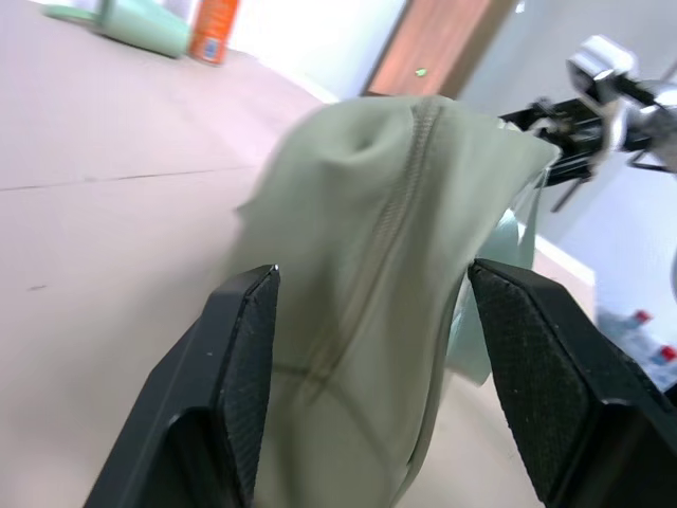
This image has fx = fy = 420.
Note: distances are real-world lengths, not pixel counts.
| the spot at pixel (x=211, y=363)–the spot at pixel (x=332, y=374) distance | 6 cm |
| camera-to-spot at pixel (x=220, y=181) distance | 36 cm |
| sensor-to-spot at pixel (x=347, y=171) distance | 12 cm |
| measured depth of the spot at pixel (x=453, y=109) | 12 cm |
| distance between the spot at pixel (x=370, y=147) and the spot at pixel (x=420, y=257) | 4 cm |
